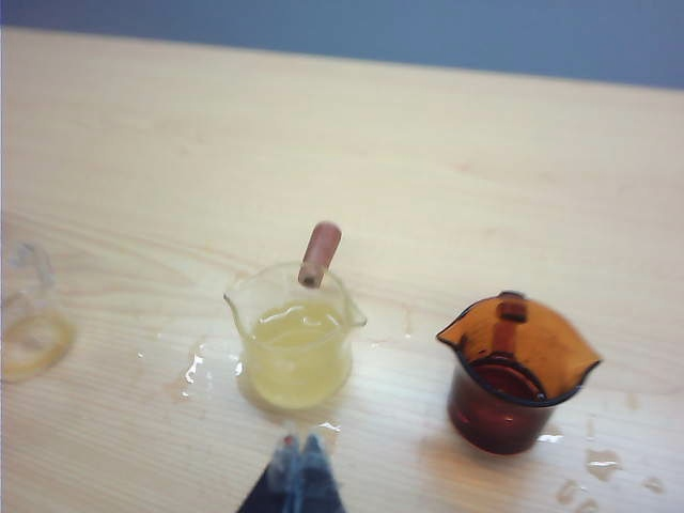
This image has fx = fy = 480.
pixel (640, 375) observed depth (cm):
27.7
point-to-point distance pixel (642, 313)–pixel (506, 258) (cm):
9.0
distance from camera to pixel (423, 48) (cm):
56.0
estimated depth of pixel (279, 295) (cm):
31.8
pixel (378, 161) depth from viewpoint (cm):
43.7
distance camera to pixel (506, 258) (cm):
34.7
